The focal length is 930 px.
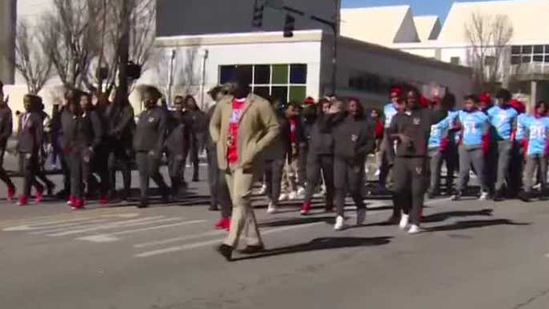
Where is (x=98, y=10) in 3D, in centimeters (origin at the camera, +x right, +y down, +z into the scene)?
(-756, -621, 4003)

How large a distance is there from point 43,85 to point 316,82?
1455 cm

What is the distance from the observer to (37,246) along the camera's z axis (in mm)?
10123

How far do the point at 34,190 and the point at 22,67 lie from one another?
31.7m

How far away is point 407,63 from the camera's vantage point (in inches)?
2251

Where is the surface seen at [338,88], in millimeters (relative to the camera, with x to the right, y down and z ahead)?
(3188, -3345, 48034)

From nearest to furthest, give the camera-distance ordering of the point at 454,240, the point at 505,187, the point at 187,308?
the point at 187,308
the point at 454,240
the point at 505,187

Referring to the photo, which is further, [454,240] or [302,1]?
[302,1]

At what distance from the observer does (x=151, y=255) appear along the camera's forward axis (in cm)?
976

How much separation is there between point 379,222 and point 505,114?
5.17 m

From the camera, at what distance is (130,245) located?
34.3ft

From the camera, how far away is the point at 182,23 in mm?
51858

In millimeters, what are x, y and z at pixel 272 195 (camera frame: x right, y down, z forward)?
(-37, 595, 13717)

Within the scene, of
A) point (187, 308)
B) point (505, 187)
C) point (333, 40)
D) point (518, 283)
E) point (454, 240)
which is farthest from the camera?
point (333, 40)

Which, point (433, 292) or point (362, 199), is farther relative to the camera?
point (362, 199)

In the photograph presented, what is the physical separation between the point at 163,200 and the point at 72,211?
1.92 m

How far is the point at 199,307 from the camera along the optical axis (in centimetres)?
727

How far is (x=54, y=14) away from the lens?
45713 millimetres

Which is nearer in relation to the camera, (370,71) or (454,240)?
(454,240)

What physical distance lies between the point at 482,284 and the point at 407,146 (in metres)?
3.32

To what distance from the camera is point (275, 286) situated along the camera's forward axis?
824cm

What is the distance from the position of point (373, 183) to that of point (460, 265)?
948cm

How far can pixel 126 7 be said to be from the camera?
32652mm
